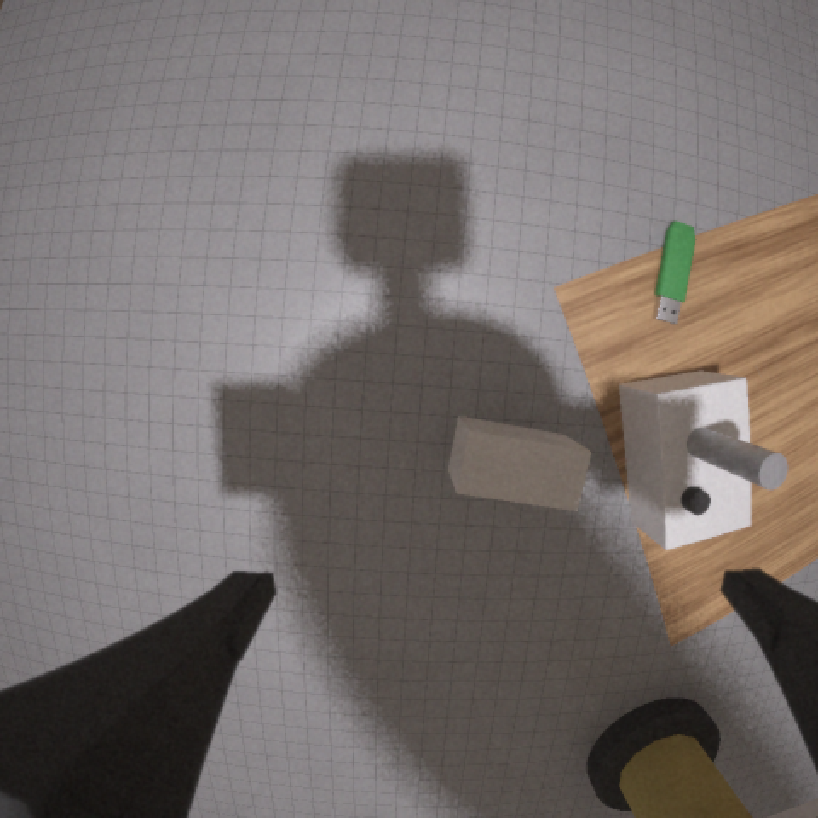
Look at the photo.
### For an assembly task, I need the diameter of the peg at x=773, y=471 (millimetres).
about 14mm

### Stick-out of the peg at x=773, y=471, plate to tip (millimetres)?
about 55mm

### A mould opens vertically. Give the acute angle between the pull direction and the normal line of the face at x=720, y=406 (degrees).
about 0°

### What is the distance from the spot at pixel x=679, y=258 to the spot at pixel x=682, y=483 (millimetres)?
about 111mm

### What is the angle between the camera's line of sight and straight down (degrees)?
about 8°

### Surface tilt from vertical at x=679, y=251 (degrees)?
about 89°

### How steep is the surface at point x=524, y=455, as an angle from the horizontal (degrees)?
about 0°

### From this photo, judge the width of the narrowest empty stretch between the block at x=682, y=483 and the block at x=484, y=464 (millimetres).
about 31mm

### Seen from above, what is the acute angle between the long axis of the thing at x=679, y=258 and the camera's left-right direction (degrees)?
about 78°

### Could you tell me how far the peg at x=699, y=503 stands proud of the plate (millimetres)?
about 8mm

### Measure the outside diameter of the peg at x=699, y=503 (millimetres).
about 11mm

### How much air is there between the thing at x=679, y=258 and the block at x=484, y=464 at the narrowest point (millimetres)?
about 74mm

